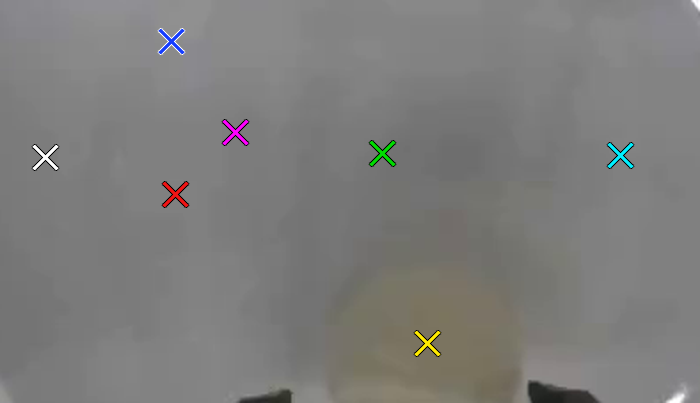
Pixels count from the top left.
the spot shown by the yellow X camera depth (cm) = 22.5
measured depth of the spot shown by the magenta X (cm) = 21.5
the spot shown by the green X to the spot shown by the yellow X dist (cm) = 7.6
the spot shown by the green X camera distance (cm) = 22.5
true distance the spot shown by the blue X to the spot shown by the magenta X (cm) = 3.7
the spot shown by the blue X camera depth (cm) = 21.2
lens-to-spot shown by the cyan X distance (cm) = 24.2
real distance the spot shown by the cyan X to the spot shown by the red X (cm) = 18.1
